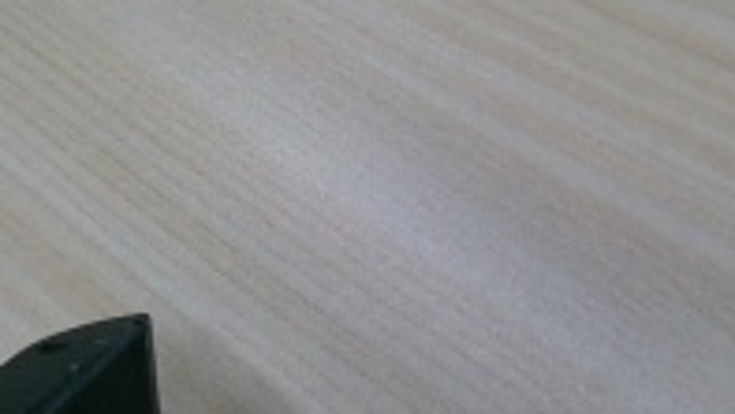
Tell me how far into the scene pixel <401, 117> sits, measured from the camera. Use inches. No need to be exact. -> Approx. 5 in.
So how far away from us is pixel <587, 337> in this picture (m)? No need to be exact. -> Approx. 0.10 m.
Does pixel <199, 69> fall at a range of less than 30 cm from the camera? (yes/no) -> Yes.
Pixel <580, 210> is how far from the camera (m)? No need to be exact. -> Approx. 0.11 m.
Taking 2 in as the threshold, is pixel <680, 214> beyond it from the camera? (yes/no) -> Yes.
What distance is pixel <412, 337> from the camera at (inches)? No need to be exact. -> Approx. 4 in.
